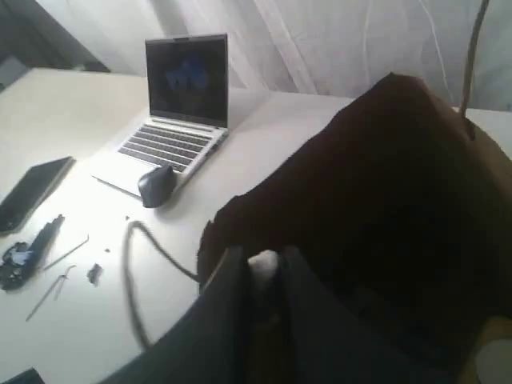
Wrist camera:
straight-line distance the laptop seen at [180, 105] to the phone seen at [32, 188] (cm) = 44
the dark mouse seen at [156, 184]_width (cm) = 8
